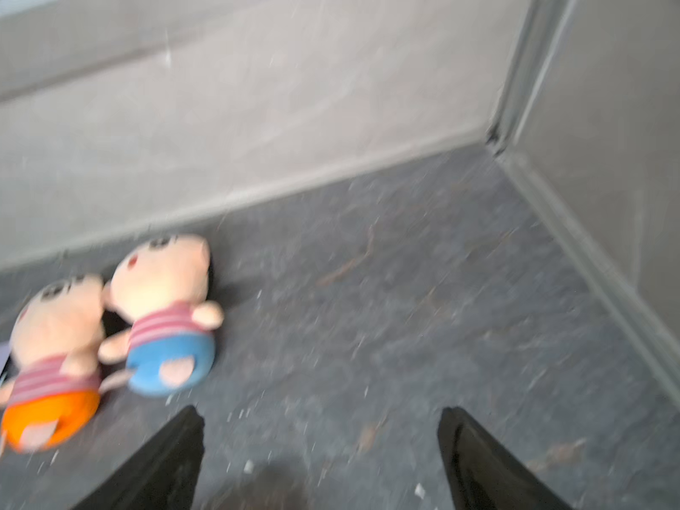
* **point-to-point distance the spot at x=596, y=352–the spot at x=93, y=133 (cm):** 61.9
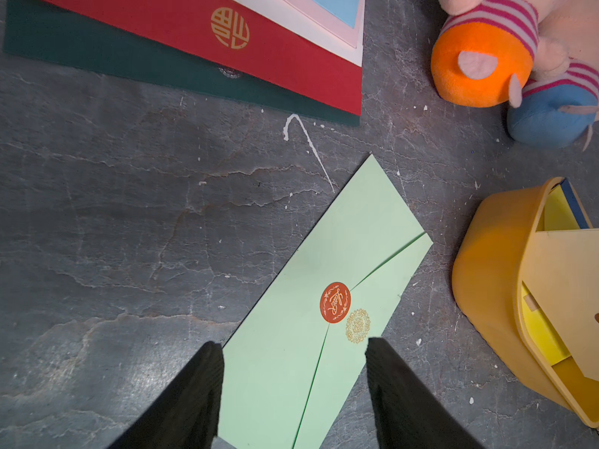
* **point-to-point distance the spot at x=157, y=269–the spot at x=85, y=272 (cm):** 3.4
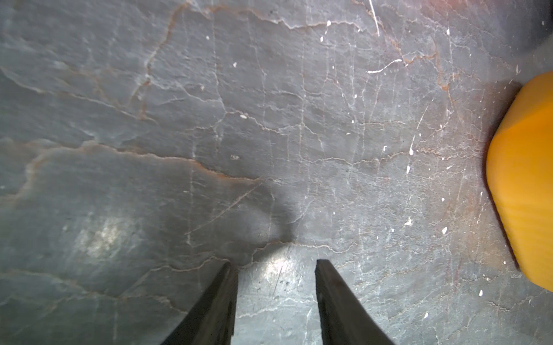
* **point-to-point distance the spot at x=124, y=266–the spot at x=204, y=52 (cm):** 9.0
